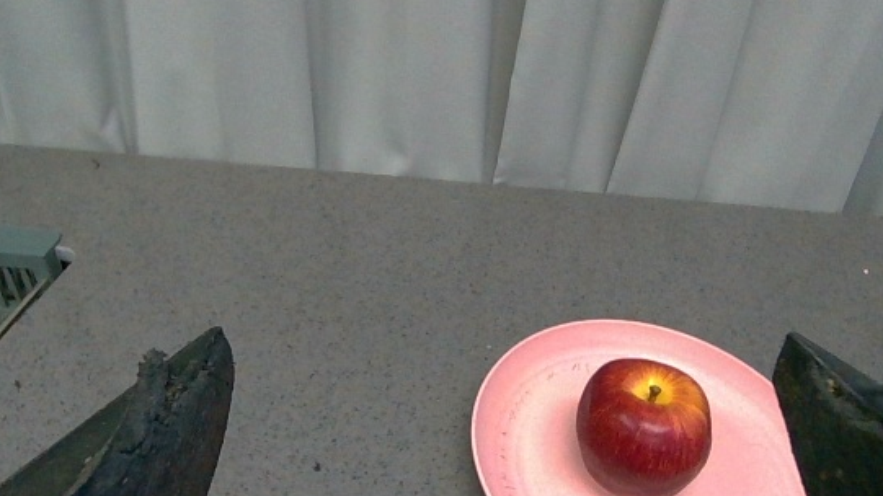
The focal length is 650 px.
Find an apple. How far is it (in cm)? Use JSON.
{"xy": [643, 411], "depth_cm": 36.3}
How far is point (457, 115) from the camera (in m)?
0.684
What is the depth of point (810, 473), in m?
0.090
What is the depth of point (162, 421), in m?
0.077
